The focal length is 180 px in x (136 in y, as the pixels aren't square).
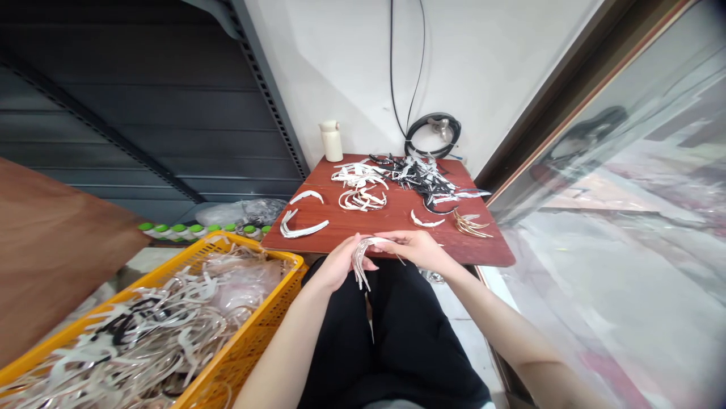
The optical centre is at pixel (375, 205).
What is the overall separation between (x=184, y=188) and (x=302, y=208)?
99.0 cm

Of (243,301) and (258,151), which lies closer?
(243,301)

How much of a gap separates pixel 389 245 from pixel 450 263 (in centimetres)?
9.9

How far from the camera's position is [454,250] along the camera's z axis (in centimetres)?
40.4

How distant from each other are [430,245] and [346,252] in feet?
0.443

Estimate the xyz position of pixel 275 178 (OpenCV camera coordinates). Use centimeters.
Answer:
(-48.6, -17.2, 86.7)

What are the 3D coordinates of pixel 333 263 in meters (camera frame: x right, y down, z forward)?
(-0.065, 0.120, 0.275)

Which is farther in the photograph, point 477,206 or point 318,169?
point 318,169

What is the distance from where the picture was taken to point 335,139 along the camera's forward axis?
64.0 cm

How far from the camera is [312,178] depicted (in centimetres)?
62.9

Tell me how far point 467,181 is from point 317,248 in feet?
1.854

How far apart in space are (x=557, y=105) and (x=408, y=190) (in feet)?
1.627

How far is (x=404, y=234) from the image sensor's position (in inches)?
11.96

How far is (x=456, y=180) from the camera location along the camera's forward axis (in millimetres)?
642

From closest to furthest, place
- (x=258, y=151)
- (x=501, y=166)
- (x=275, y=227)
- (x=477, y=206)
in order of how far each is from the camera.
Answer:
(x=275, y=227) < (x=477, y=206) < (x=501, y=166) < (x=258, y=151)

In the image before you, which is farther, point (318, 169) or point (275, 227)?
point (318, 169)

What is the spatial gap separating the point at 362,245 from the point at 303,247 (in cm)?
15.6

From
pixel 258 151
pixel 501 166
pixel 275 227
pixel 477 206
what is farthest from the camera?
pixel 258 151

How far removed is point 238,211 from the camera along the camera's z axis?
37.33 inches

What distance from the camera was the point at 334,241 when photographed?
417 millimetres

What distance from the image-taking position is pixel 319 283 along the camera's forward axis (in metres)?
0.261

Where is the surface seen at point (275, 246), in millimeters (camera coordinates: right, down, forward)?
(-225, 125, 401)

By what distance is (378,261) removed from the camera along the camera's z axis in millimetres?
422
